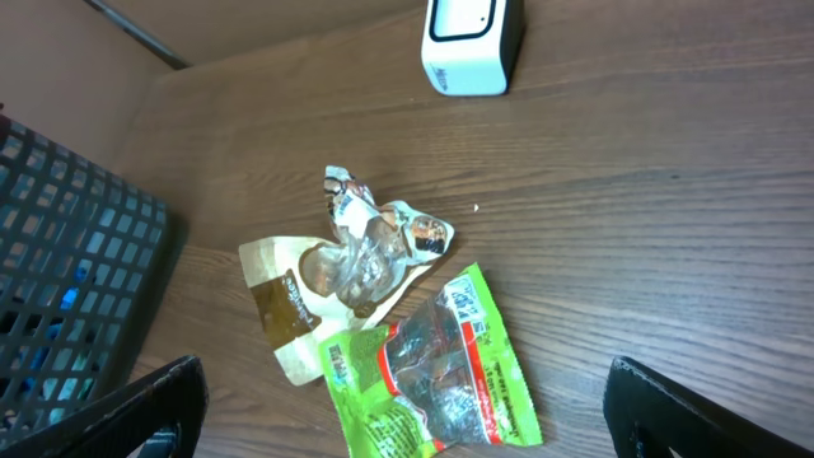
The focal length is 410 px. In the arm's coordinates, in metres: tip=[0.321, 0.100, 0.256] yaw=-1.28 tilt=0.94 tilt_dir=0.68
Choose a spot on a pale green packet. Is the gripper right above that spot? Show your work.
Pale green packet: at (427, 387)
Spot straight below the gripper: (567, 399)
Offset right in the picture ≈ -0.099 m
Offset up in the picture ≈ 0.009 m
Picture right, in the arm's axes = (cos(yaw), sin(yaw)) = (cos(-1.28), sin(-1.28)) = (0.287, -0.958)
Picture up, in the arm's axes = (-sin(yaw), cos(yaw)) = (0.958, 0.287)
Move = offset right * picture right + offset up * picture up = -0.099 * (0.287, -0.958) + 0.009 * (0.958, 0.287) = (-0.020, 0.097) m
Goal = tip + move = (0.321, 0.100) + (-0.020, 0.097) = (0.301, 0.197) m
Length of the move = sqrt((-0.020)^2 + 0.097^2) = 0.099 m
Lined up (within 0.02 m)? 0.099 >= 0.02, so no
